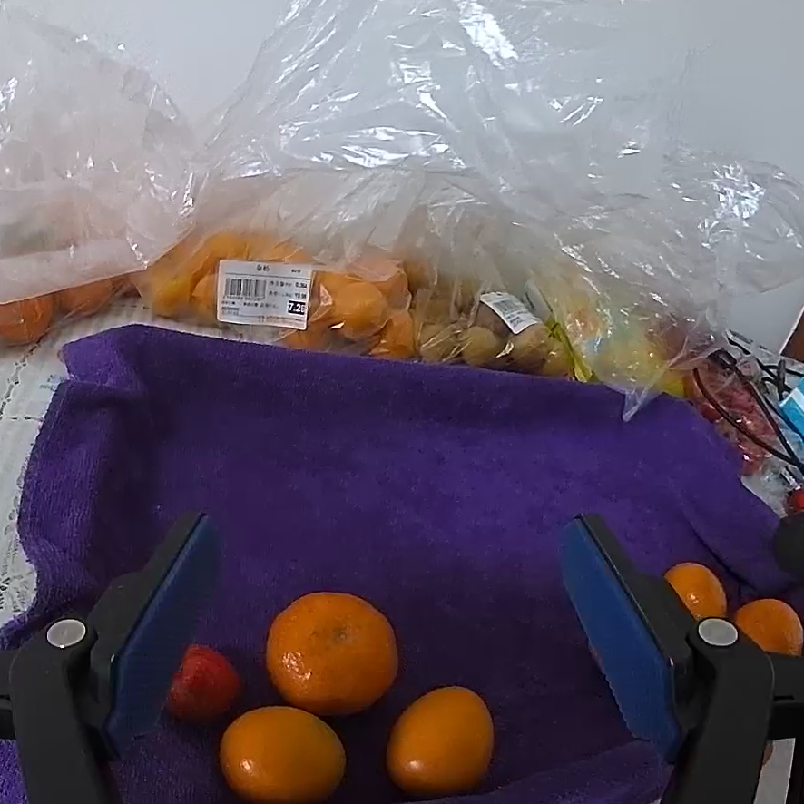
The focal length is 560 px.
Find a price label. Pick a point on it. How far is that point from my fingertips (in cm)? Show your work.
Where the fingertips would meet: pixel (390, 518), depth ≈ 13.1 cm
Price label: pixel (264, 293), depth ≈ 31.4 cm
Forward = object depth − fingertip depth = 31.4 − 13.1 = 18.3 cm
Right of the fingertips ≈ -7.3 cm
Down from the fingertips ≈ -8.1 cm
Straight-line distance = √(forward² + right² + down²) = √(18.3² + (-7.3)² + (-8.1)²) = 21.3 cm
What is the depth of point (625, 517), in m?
0.28
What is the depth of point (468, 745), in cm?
13.5
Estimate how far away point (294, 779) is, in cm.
11.5
